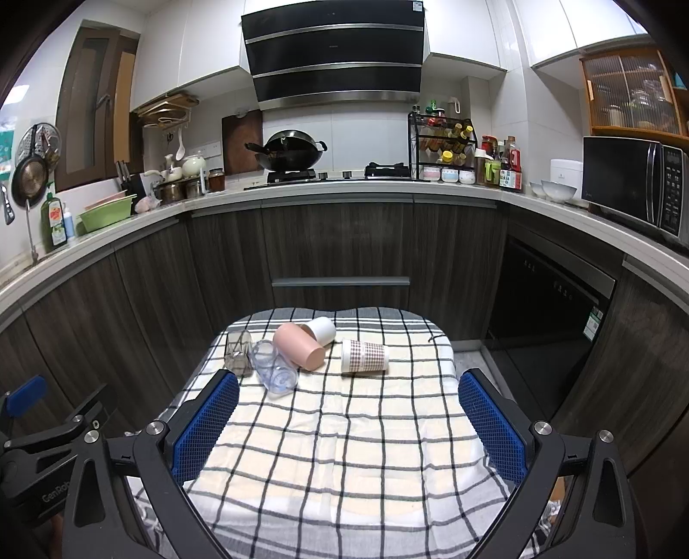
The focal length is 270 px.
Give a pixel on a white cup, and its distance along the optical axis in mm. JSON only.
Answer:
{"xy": [321, 330], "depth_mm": 593}

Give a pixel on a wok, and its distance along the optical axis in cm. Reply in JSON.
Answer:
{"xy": [287, 153], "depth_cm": 102.5}

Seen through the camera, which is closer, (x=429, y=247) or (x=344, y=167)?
(x=429, y=247)

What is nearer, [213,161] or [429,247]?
[429,247]

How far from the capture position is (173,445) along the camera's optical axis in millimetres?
61

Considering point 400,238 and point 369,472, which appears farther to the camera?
point 400,238

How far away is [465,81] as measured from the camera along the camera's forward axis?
1034 millimetres

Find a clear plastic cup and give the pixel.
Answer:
(274, 365)

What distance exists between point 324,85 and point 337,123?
0.26 metres

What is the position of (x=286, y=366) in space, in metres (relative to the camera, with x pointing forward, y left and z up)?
(0.489, 0.119, -0.137)

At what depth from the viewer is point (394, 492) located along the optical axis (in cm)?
29.4

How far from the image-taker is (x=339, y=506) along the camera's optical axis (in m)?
0.28

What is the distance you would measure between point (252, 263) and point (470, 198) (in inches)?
36.77

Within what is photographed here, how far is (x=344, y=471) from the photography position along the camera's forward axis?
0.33m

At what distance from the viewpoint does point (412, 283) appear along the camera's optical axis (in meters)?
1.10

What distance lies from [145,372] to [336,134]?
4.925 feet

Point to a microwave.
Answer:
(633, 185)

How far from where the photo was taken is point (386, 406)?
1.478 ft

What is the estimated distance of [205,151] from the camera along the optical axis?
4.347 ft

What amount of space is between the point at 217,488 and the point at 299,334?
0.35 metres

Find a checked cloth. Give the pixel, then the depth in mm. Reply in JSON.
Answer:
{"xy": [344, 451], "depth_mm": 366}

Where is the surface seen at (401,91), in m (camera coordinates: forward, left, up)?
(1.083, -0.284, 1.085)

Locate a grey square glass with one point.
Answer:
(238, 351)
